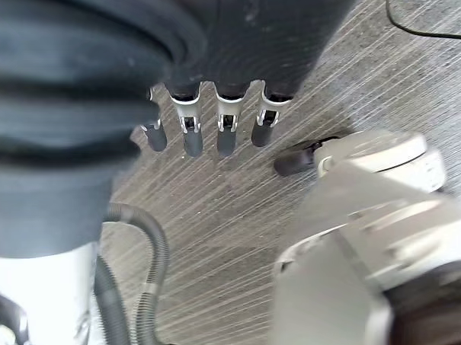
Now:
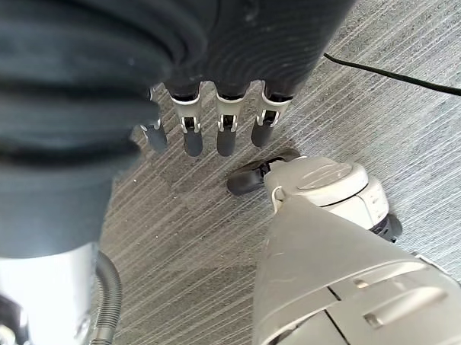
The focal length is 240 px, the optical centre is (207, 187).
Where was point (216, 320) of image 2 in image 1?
[251, 299]
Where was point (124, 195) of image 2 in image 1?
[171, 170]
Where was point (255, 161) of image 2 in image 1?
[307, 140]
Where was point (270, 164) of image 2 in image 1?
[323, 143]
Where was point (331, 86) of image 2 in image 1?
[399, 60]
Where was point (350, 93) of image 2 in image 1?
[421, 68]
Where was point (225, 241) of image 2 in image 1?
[266, 222]
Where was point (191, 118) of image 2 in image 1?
on the gripper
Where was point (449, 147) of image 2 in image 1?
out of view
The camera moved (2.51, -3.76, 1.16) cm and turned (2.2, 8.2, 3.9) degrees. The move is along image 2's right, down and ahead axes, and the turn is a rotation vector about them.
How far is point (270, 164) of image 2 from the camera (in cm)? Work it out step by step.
Match in image 1: (323, 143)
Lens distortion: small
With the camera's turn undone = (323, 143) rotated by (-2.2, -8.2, -3.9) degrees = (280, 148)
Parallax in y = 148 - 164 = -16 px
Pixels from centre = 148 - 187 = -39 px
Depth = (focal length × move down - pixels from centre × move ahead) / parallax = (240 × (-3.76) - (-39) × 1.16) / (-16) = (-902.4 - (-45.24)) / (-16) = -857.16 / (-16) = 53.6 cm
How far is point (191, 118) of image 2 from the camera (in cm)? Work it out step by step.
Match in image 1: it moves with the camera, so can't triangulate
Depth by eye ≈ 15.1 cm
